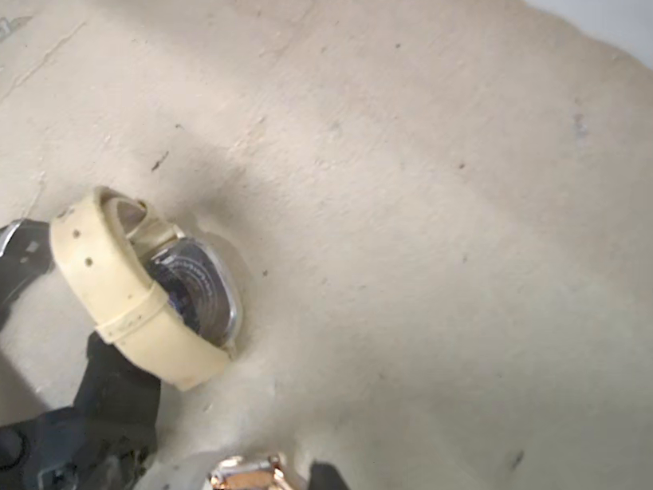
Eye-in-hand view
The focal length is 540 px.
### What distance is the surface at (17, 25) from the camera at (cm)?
18.9 centimetres.

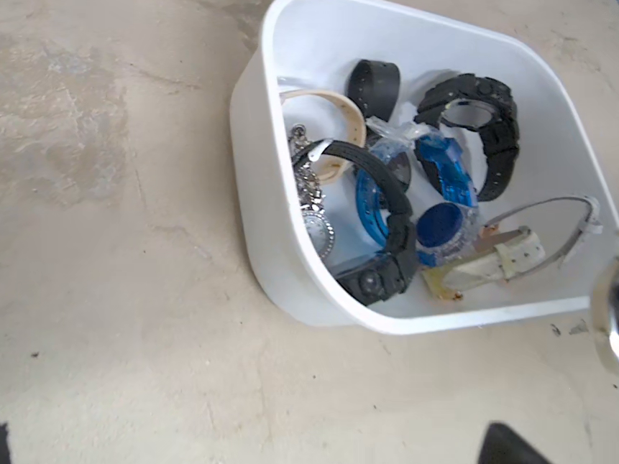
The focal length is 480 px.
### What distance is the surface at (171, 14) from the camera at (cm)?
26.3 centimetres.

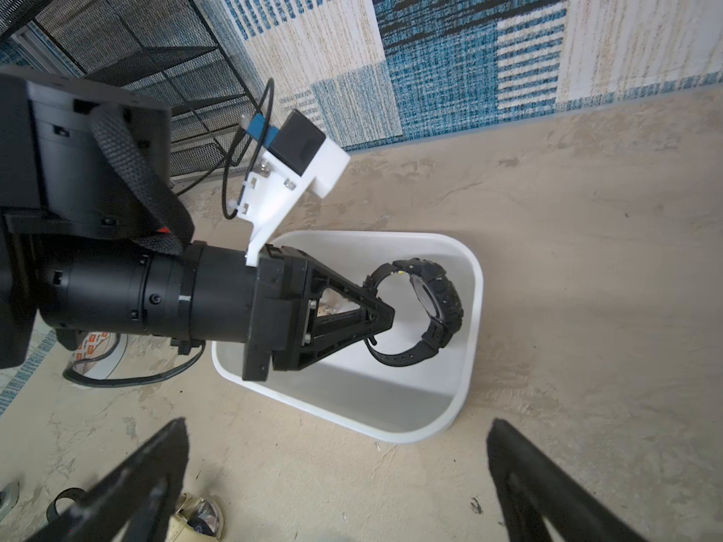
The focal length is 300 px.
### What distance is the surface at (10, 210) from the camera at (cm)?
10.9 centimetres.

